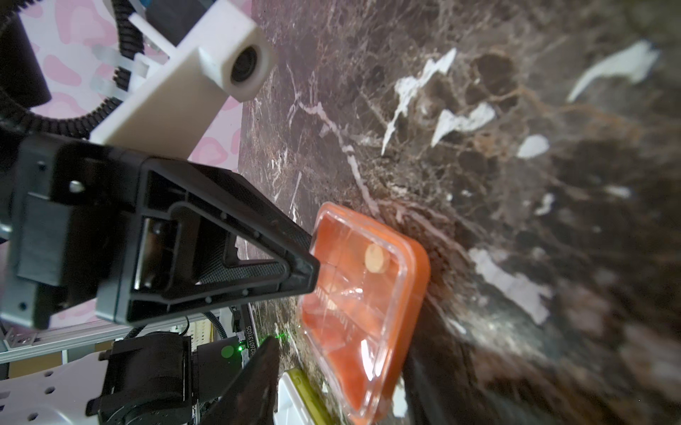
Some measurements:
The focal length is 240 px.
Does the orange plastic pillbox sit on the left-hand side of the gripper in this picture? Yes or no?
=> no
Tell me how far into the scene the orange plastic pillbox sits, measured from the camera. In mm, please. Leave out the unit.
=> 98
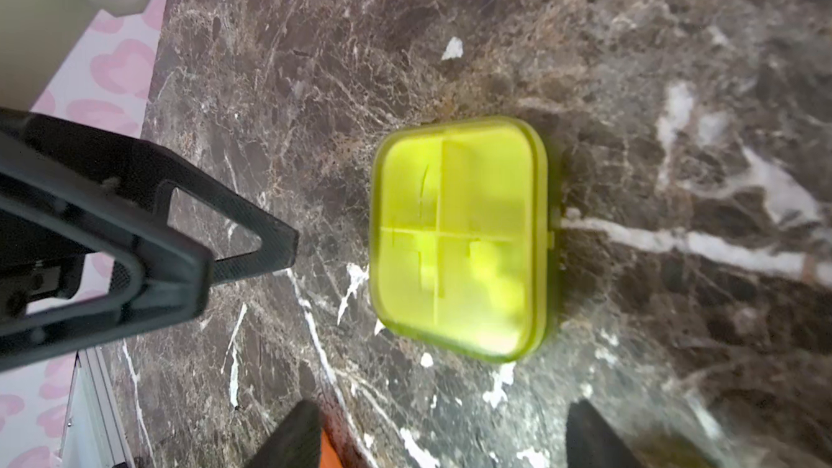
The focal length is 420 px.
Tell me how far into the scene the translucent yellow-green lid at (x=461, y=234) sits, measured from the camera. In mm, please. Leave out the unit.
=> 133
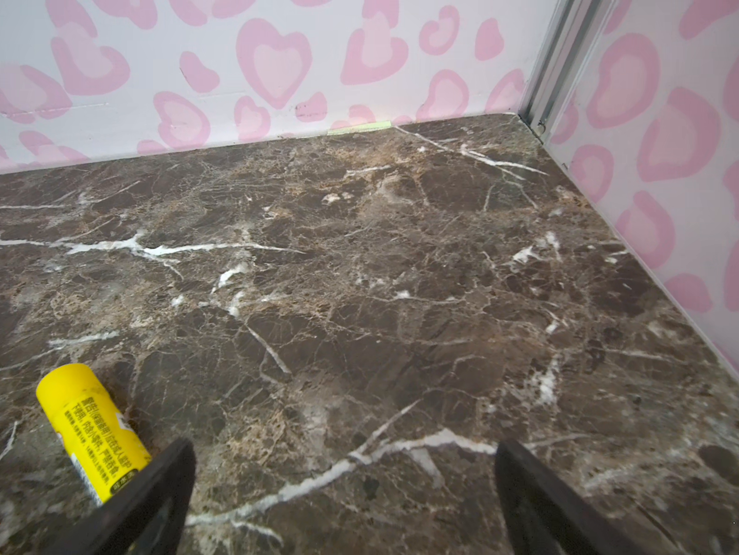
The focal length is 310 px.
Tell me how far into the scene the yellow glue stick sits, measured from the camera. In mm, please. Leave out the unit.
=> 148
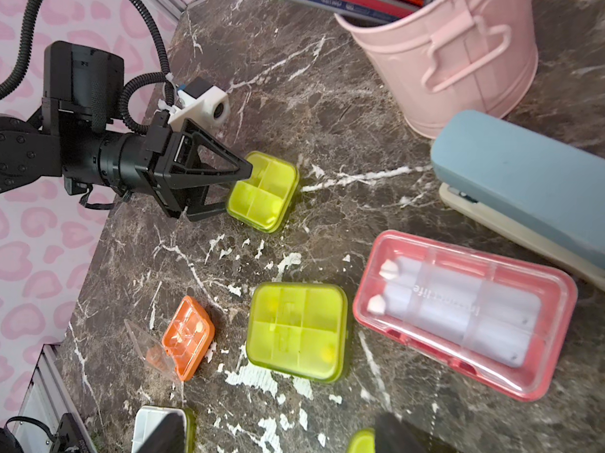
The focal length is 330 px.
Tell me how far into the scene the translucent yellow-green lid at (x=297, y=330) sits, measured from the camera. In mm, please. Leave out the unit.
=> 266
